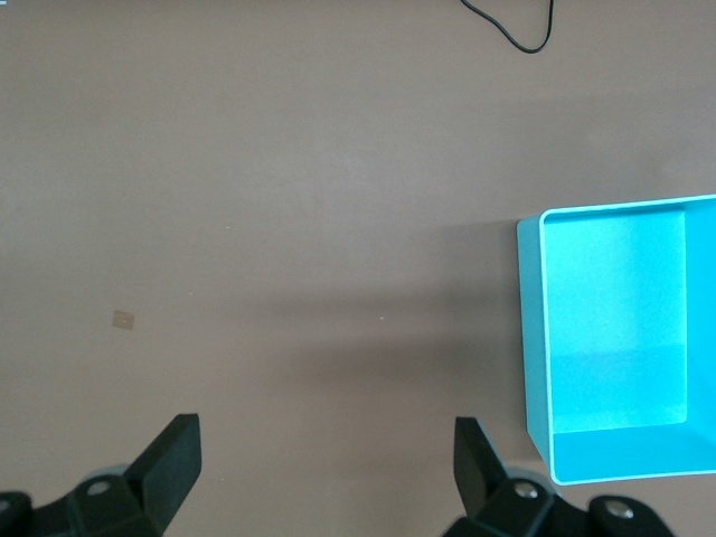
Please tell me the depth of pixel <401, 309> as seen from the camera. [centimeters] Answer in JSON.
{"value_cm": 58.0}
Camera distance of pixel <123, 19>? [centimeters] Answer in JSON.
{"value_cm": 54.8}
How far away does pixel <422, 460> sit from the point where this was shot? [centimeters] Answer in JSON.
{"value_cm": 59.9}
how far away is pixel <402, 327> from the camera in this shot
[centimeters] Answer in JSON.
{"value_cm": 58.2}
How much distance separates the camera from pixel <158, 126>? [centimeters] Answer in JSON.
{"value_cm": 56.0}
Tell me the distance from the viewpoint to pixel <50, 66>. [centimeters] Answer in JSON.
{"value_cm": 55.4}
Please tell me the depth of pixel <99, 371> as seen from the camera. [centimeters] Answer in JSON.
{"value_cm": 59.0}
